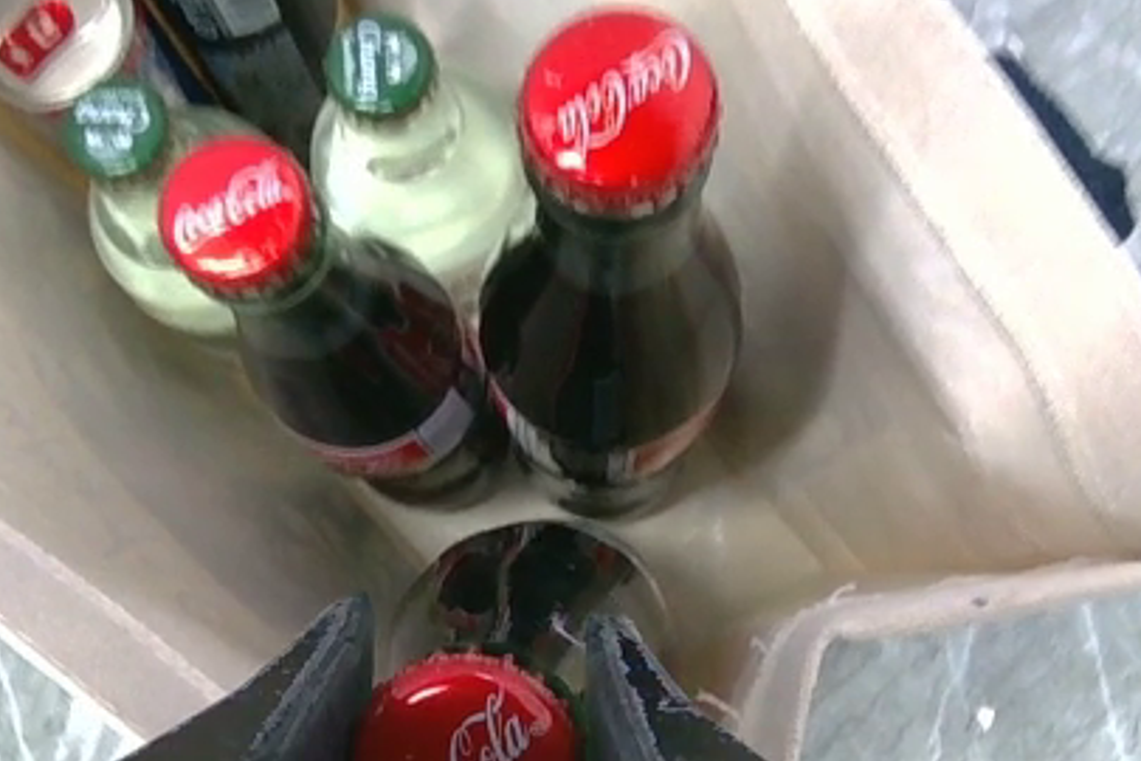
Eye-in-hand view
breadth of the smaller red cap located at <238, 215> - 2.7 centimetres
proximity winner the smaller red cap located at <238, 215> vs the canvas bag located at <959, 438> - the smaller red cap
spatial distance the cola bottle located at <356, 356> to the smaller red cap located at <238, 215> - 6.1 centimetres
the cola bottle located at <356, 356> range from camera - 24.5 centimetres
